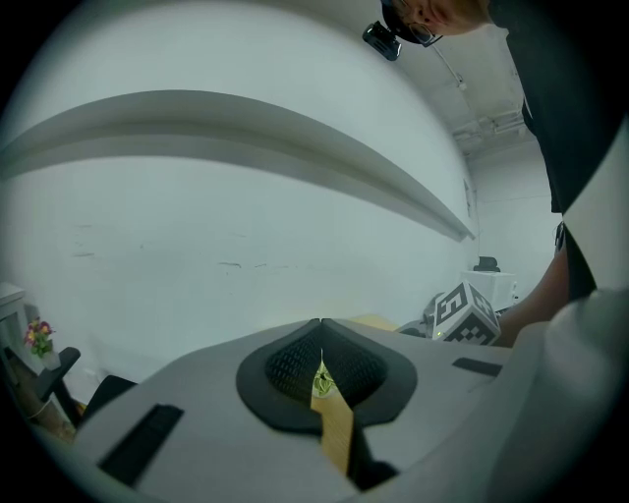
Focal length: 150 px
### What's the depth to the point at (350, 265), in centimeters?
Depth: 66.6 cm.

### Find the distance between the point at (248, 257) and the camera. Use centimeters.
The point at (248, 257) sits about 47.0 cm away.

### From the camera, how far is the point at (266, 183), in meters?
That's 0.486 m.

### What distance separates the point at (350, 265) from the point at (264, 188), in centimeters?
About 48.0 cm.

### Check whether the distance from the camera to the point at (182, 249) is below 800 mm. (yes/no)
yes

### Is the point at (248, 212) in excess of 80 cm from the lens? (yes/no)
no

